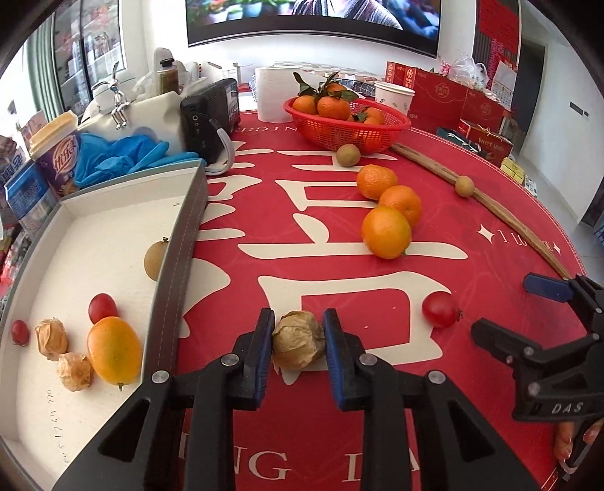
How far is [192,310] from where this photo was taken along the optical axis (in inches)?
5.25

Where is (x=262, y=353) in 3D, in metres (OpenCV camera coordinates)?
(-0.013, 0.037, 0.084)

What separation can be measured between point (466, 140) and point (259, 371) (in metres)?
1.480

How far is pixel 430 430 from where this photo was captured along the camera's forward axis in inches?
1.78

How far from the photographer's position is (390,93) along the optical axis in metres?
0.281

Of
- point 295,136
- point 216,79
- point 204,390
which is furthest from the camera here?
point 216,79

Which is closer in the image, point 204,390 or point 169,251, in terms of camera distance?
point 204,390

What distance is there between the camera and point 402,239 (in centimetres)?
14.1

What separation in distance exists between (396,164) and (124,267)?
1.013ft

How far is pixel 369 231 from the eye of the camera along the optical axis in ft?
0.475

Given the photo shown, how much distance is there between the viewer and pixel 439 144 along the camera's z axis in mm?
331

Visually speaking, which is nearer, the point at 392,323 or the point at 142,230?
the point at 392,323

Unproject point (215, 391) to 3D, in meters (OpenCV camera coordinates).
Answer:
(-0.025, 0.041, 0.061)

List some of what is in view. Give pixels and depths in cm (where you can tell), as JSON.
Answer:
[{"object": "white box", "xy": [45, 241]}, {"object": "cherry tomato", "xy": [439, 309], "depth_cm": 11.4}, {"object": "papery brown husked fruit", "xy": [298, 342], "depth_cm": 10.0}]

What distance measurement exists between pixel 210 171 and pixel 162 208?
0.237ft

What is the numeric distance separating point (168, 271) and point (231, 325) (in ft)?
0.157

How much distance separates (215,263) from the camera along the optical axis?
0.515ft

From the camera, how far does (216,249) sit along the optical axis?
16.5 centimetres
